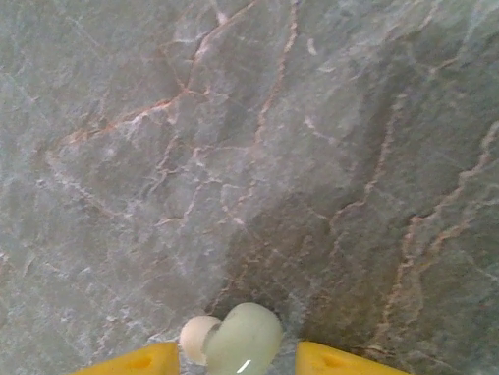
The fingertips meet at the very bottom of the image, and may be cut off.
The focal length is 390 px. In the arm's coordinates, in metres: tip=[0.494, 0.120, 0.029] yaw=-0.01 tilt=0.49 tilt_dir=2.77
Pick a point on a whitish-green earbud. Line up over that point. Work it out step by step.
Whitish-green earbud: pixel (237, 348)
Spot straight below the gripper: (237, 360)
Error right in the picture ≈ 0.002 m
Error up in the picture ≈ 0.006 m
Picture right, in the arm's axes = (cos(yaw), sin(yaw)) = (cos(-0.01), sin(-0.01)) = (1.000, -0.010)
Picture up, in the arm's axes = (-sin(yaw), cos(yaw)) = (0.010, 1.000)
Move = error right × picture right + error up × picture up = 0.002 × (1.000, -0.010) + 0.006 × (0.010, 1.000) = (0.002, 0.006) m
New position = tip + move = (0.494, 0.120) + (0.002, 0.006) = (0.496, 0.126) m
Length of the move = √(0.002² + 0.006²) = 0.006 m
Already lined up (within 0.02 m)? 0.006 < 0.02, so yes
